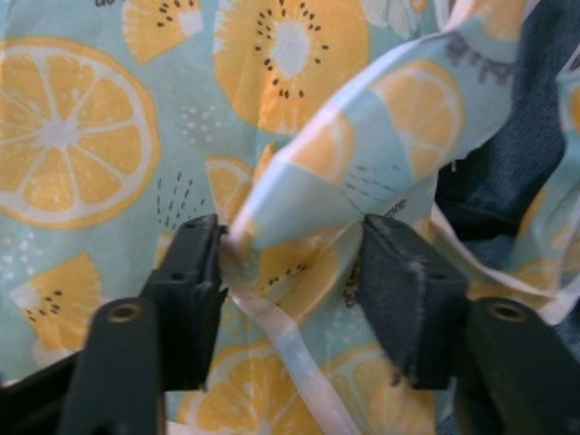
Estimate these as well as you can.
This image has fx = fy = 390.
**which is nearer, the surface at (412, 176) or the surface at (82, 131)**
the surface at (412, 176)

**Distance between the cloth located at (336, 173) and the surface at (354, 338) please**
1.7 inches

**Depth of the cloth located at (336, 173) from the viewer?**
3.7 inches

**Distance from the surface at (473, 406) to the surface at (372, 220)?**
1.8 inches

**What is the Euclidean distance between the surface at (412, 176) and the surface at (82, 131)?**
5.1 inches

